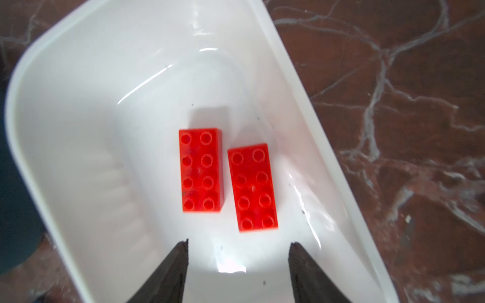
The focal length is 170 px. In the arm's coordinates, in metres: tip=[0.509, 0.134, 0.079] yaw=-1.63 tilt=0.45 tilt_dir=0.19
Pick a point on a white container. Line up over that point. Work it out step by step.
White container: at (139, 70)
Spot straight below the gripper: (240, 220)
Error right in the image ≈ -0.082 m
Error up in the image ≈ 0.113 m
Image right, in the arm's axes = (cos(yaw), sin(yaw)) = (cos(-1.63), sin(-1.63)) = (-0.059, -0.998)
Image up, in the arm's axes = (-sin(yaw), cos(yaw)) = (0.998, -0.059)
Move = error right × image right + error up × image up = -0.082 × (-0.059, -0.998) + 0.113 × (0.998, -0.059) = (0.118, 0.075) m
Goal = tip + move = (0.509, 0.134) + (0.118, 0.075) = (0.627, 0.209) m
Distance to move = √(0.118² + 0.075²) = 0.140 m
Lined up to begin with (within 0.02 m)? 0.140 ≥ 0.02, so no
